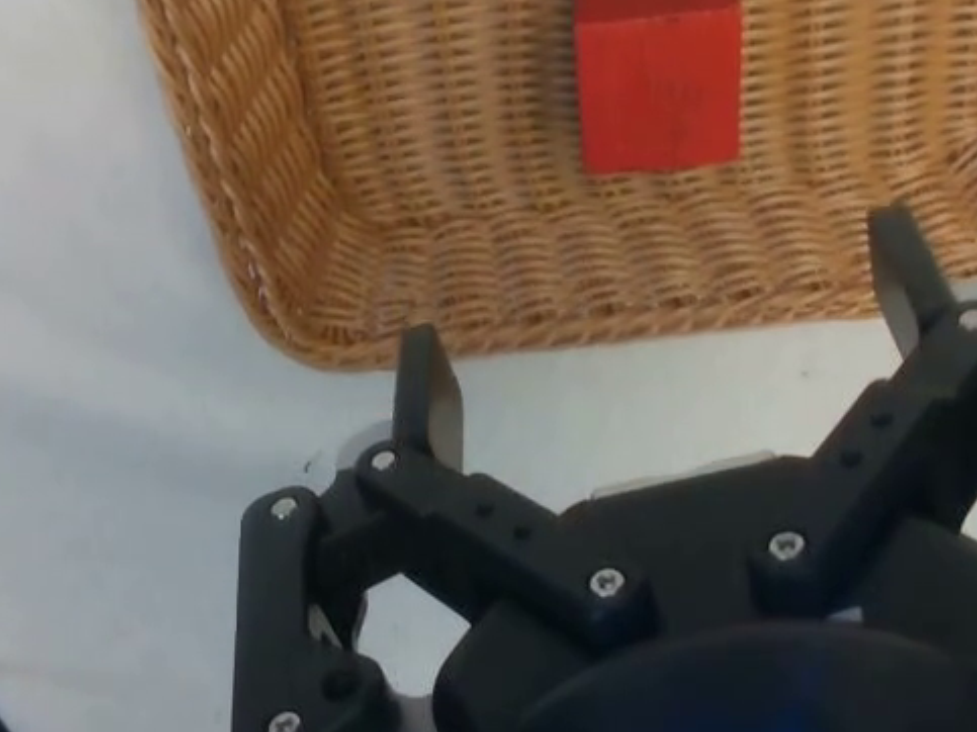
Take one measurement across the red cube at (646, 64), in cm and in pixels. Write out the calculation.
Real size ≈ 4.9 cm
Edge pixels: (578, 67), (739, 60)
Size in the image = sqrt((739 - 578)^2 + (67 - 60)^2) = 161 px
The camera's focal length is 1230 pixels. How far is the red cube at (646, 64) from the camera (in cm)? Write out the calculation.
Distance from the camera = focal length * real size / size in the image = 1230 * 4.9 / 161 = 37.4 cm
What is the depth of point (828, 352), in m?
0.526
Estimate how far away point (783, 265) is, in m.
0.444
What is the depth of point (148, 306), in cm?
51.3
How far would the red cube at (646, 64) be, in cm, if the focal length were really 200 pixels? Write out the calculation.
Distance from the camera = focal length * real size / size in the image = 200 * 4.9 / 161 = 6.1 cm
